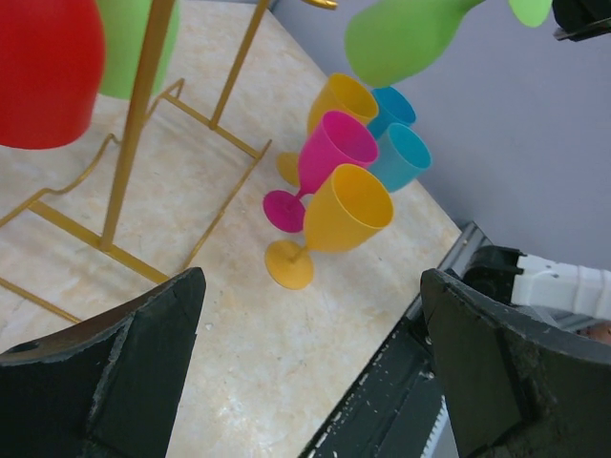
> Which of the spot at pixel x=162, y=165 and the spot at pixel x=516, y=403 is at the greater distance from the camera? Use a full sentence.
Comparing the spot at pixel x=516, y=403 and the spot at pixel x=162, y=165, the more distant object is the spot at pixel x=162, y=165.
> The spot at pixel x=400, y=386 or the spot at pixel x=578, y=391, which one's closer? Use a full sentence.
Between the spot at pixel x=578, y=391 and the spot at pixel x=400, y=386, the lens is nearest to the spot at pixel x=578, y=391.
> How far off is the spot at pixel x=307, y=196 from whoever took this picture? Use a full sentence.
Judging by eye, the spot at pixel x=307, y=196 is 60.1 cm from the camera.
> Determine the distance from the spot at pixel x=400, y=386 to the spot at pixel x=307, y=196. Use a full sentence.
The estimated distance from the spot at pixel x=307, y=196 to the spot at pixel x=400, y=386 is 31.1 cm.
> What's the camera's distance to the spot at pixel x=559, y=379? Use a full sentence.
The distance from the camera to the spot at pixel x=559, y=379 comes out to 6.5 cm.
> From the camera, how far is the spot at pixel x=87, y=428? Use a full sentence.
In camera coordinates, the spot at pixel x=87, y=428 has a depth of 7.4 cm.
